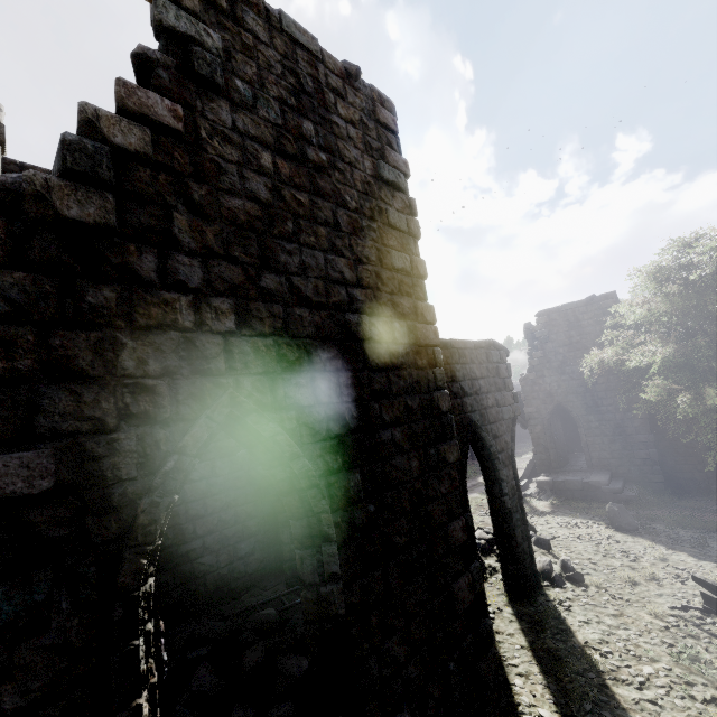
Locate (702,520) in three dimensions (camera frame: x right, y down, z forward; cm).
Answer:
(1376, 647, 1432)

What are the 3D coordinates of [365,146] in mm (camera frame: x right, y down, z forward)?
(125, -3657, 6176)

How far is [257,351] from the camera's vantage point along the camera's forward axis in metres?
3.89

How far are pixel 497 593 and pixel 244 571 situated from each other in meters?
6.56

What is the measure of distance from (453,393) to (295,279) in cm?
558

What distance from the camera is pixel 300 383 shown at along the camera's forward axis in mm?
4211

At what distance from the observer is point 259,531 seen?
9211 millimetres

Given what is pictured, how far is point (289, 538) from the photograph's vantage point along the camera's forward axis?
845 centimetres

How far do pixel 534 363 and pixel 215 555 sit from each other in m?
20.6

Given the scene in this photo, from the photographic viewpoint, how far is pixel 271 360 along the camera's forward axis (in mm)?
3996

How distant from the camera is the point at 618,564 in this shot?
429 inches

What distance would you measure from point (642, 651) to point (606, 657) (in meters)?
0.83

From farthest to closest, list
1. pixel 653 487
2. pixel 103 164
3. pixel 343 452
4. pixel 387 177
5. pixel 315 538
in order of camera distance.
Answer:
pixel 653 487
pixel 387 177
pixel 343 452
pixel 315 538
pixel 103 164

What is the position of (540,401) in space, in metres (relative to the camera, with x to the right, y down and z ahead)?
(11.34, 2.69, 22.33)

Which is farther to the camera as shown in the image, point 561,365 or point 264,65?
point 561,365

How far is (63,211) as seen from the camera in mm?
2842

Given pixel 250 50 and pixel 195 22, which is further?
pixel 250 50

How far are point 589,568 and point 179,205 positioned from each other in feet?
44.7

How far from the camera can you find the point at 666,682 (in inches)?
246

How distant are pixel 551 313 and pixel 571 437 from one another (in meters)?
10.1

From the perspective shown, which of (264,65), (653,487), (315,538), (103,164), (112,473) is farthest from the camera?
(653,487)

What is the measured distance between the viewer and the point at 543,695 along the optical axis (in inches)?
239

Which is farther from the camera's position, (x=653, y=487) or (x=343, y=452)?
(x=653, y=487)
